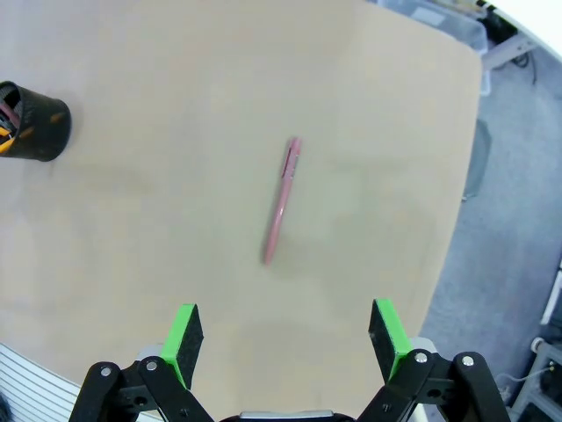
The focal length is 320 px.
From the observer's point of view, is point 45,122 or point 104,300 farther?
point 104,300

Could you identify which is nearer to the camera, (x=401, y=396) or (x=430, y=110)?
(x=401, y=396)

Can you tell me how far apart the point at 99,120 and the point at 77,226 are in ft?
0.430

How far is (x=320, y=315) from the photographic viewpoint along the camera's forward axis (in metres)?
0.356

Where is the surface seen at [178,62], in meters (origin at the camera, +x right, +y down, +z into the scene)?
(-0.116, -0.177, 0.321)

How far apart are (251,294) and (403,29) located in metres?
0.367

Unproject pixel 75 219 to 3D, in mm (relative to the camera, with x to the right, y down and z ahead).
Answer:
(-252, 0, 335)

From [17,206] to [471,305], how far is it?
173.6 centimetres

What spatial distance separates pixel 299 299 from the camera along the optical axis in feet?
1.159

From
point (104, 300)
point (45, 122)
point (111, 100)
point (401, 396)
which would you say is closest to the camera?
point (401, 396)

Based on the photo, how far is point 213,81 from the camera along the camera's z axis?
1.067 feet

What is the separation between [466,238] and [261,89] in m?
1.361

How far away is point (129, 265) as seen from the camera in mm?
343

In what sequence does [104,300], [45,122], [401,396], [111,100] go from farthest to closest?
1. [104,300]
2. [111,100]
3. [45,122]
4. [401,396]

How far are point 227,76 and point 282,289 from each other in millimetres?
245

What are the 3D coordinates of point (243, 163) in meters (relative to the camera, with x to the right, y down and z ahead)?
(-0.039, -0.060, 0.336)

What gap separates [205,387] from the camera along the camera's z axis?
36.2cm

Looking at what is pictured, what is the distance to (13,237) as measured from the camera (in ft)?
1.096

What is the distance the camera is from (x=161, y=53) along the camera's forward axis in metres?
0.319

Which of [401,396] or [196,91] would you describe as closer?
[401,396]

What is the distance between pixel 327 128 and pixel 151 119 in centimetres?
19.6

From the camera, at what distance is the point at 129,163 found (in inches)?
13.05

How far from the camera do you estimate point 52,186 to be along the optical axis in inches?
12.99
